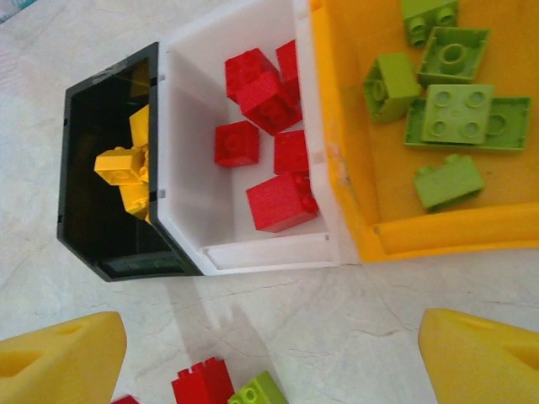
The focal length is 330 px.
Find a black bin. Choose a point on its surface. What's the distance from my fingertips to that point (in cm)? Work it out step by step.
Where the fingertips would meet: pixel (270, 327), depth: about 9.3 cm
Black bin: pixel (88, 202), depth: about 30.1 cm
Forward = object depth - fingertip depth = 30.1 - 9.3 = 20.8 cm
Right of the fingertips: about -16.3 cm
Down from the fingertips: about -3.6 cm
Straight-line distance = sqrt(forward^2 + right^2 + down^2) = sqrt(20.8^2 + (-16.3)^2 + (-3.6)^2) = 26.7 cm
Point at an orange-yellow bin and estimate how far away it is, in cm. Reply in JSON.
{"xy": [455, 225], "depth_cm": 16.8}
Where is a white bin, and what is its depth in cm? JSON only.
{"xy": [195, 198], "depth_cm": 24.7}
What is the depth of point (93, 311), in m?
0.362
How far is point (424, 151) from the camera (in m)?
0.218
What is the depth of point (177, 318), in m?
0.304
